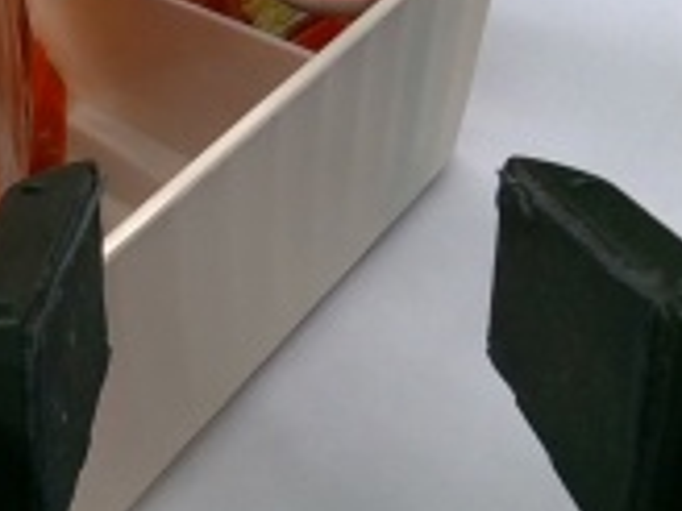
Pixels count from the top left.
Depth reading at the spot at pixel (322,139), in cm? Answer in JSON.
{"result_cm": 18.1}
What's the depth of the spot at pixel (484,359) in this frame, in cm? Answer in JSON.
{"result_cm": 23.5}
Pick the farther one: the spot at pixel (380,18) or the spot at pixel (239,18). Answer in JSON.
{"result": "spot at pixel (239,18)"}
